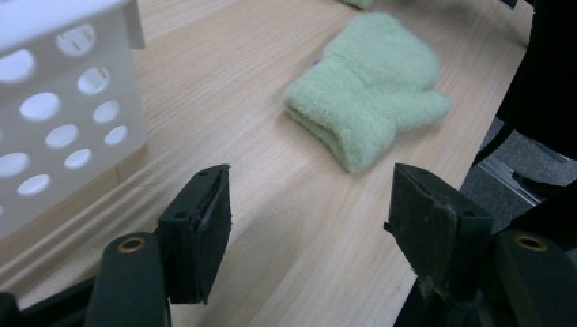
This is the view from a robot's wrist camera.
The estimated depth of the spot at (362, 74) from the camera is 16.2cm.
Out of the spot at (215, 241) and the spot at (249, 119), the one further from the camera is the spot at (249, 119).
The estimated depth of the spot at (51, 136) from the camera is 8.8cm.
